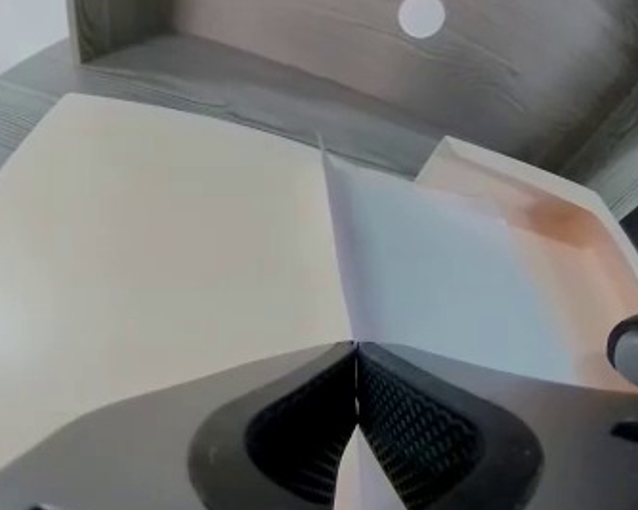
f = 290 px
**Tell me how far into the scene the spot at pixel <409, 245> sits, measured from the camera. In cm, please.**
It's 20.6cm away.

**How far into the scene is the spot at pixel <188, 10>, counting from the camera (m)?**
Roughly 0.257m.

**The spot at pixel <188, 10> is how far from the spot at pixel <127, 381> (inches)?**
Roughly 14.8in in a straight line.

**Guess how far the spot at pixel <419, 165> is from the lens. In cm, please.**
It's about 25.9cm away.

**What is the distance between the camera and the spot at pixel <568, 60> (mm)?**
About 217mm.

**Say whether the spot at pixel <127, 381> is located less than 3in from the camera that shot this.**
no

